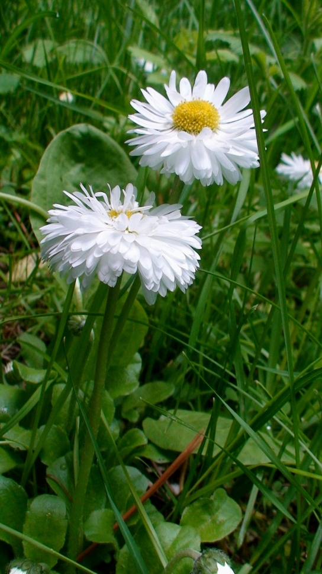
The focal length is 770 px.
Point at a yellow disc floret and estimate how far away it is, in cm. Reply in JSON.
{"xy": [195, 116], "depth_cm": 21.2}
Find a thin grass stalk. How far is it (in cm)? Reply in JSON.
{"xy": [271, 232], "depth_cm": 18.3}
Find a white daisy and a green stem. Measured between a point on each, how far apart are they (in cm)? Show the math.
White daisy: pixel (122, 241), depth: about 16.8 cm
Green stem: pixel (94, 424), depth: about 18.6 cm
Offset across the image: about 4.4 cm
Depth offset = 18.6 - 16.8 = 1.8 cm
Total distance = sqrt(offset across the image^2 + depth offset^2) = sqrt(4.4^2 + 1.8^2) = 4.8 cm
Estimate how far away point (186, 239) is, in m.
0.175
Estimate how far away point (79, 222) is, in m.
0.171
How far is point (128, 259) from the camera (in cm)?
16.3
